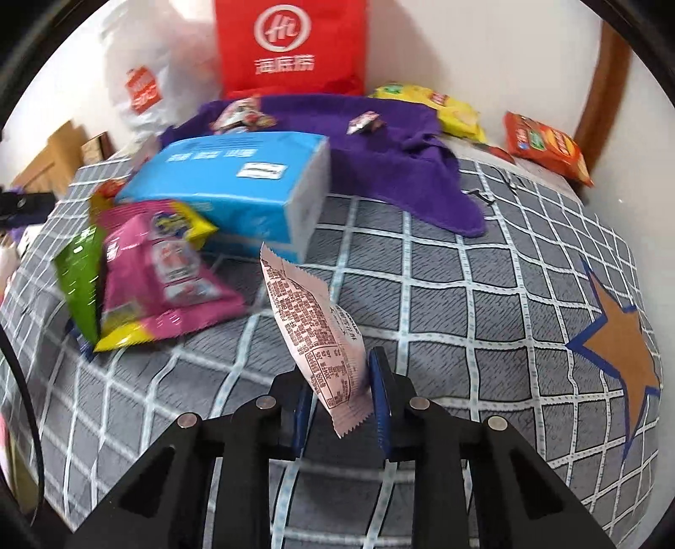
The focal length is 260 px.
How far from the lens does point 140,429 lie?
0.312 feet

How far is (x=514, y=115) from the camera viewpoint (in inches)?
12.38

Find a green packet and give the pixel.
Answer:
[80, 275]

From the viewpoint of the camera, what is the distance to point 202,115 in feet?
0.958

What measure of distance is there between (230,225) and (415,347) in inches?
4.98

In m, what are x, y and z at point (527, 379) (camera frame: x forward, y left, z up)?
(0.116, -0.108, -0.053)

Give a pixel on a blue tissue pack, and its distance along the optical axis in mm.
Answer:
(249, 186), 127 mm

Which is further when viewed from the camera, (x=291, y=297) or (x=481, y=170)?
(x=481, y=170)

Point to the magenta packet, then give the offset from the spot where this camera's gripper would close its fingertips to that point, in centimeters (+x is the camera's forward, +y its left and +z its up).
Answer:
[165, 270], offset (-2.2, 8.9, 4.5)

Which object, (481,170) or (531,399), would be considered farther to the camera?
(481,170)

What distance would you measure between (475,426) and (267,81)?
46.1 cm

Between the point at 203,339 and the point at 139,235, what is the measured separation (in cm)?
6.9

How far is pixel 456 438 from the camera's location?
6.0 centimetres

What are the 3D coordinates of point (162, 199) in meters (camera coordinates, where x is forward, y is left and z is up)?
(0.130, 0.114, 0.055)

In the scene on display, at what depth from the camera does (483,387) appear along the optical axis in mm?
119

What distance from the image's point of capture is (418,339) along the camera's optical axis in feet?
0.452

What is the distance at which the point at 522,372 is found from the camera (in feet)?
0.392

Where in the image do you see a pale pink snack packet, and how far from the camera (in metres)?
(317,330), 0.091 metres

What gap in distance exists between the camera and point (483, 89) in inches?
12.66

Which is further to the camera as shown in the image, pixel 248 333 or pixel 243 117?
pixel 243 117

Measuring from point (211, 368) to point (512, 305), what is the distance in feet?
0.615
